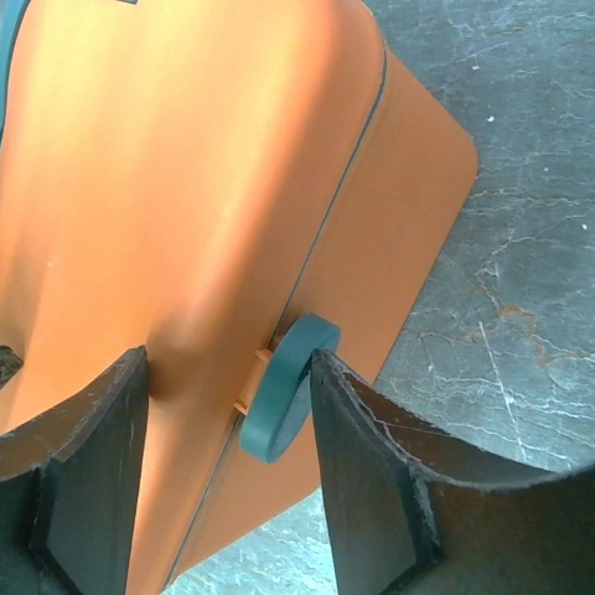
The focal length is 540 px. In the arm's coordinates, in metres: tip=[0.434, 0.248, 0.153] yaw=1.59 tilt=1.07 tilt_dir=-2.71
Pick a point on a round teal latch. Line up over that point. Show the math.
Round teal latch: at (280, 408)
Spot straight below the gripper: (230, 359)
Error right in the image ≈ 0.011 m
Error up in the image ≈ -0.014 m
Image right, in the arm's axes = (cos(yaw), sin(yaw)) = (cos(1.59), sin(1.59)) = (-0.019, 1.000)
Image up, in the arm's axes = (-sin(yaw), cos(yaw)) = (-1.000, -0.019)
Move = error right · image right + error up · image up = 0.011 · (-0.019, 1.000) + (-0.014) · (-1.000, -0.019) = (0.014, 0.011) m
Target = tip + move = (0.434, 0.248) + (0.014, 0.011) = (0.448, 0.259) m
Distance to move = √(0.014² + 0.011²) = 0.018 m
Lined up already (within 0.02 m)? 0.018 < 0.02, so yes
